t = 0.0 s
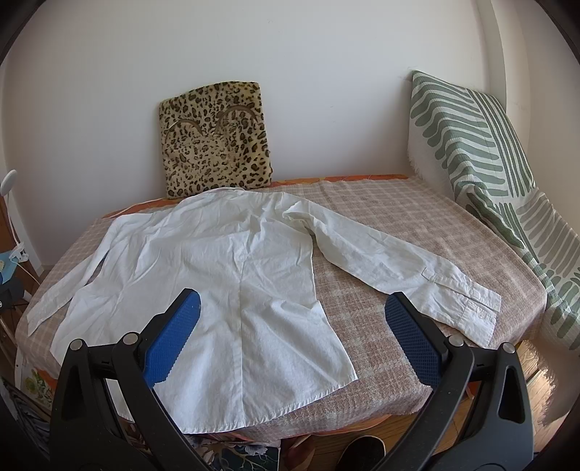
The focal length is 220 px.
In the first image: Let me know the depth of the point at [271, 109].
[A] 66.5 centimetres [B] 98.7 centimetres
A
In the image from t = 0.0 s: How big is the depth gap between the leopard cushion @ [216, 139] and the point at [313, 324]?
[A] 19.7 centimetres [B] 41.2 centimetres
B
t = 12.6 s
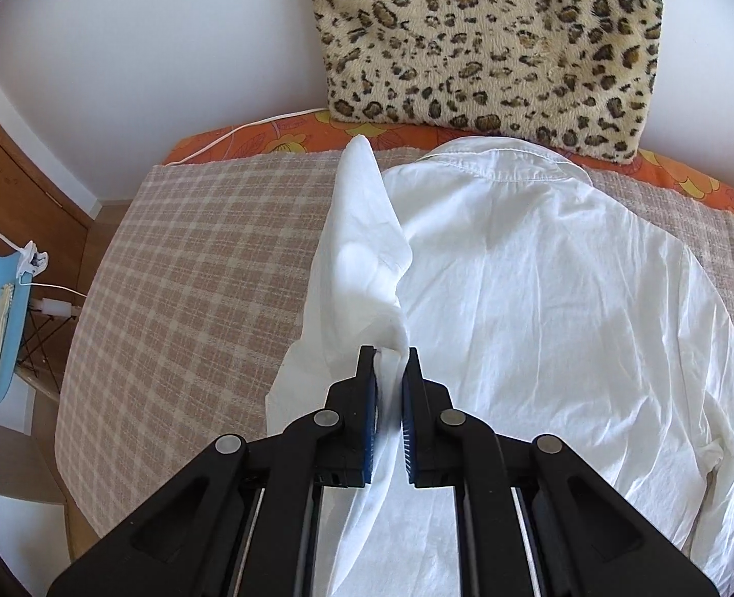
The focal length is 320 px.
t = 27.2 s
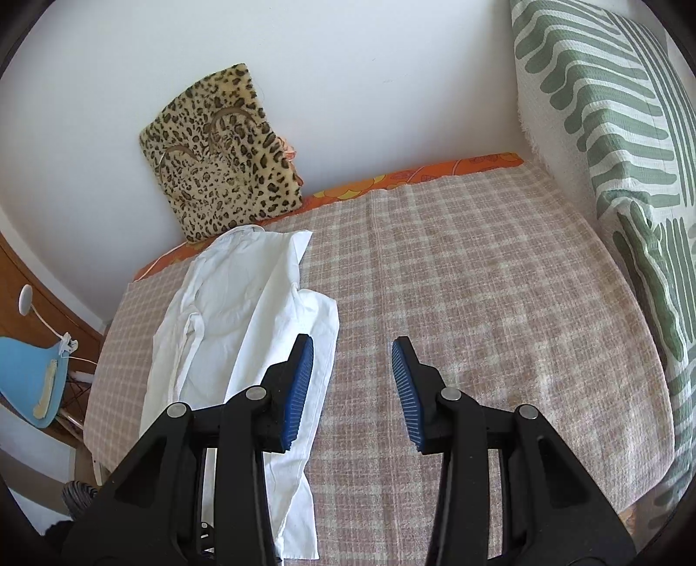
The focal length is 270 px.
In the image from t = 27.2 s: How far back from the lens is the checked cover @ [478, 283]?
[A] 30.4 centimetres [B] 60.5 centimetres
A
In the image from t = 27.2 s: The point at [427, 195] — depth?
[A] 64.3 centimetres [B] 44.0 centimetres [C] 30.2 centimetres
B
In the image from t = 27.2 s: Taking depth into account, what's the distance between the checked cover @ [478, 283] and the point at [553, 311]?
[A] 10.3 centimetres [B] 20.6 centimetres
A
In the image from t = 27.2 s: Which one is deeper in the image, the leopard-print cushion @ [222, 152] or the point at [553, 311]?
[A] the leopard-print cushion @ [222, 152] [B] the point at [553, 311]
A
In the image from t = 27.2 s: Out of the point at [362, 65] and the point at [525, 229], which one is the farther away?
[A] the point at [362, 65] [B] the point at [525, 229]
A
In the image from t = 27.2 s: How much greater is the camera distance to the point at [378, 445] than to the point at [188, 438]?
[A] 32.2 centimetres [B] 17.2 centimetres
B
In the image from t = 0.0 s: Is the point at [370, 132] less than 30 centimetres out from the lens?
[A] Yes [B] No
B
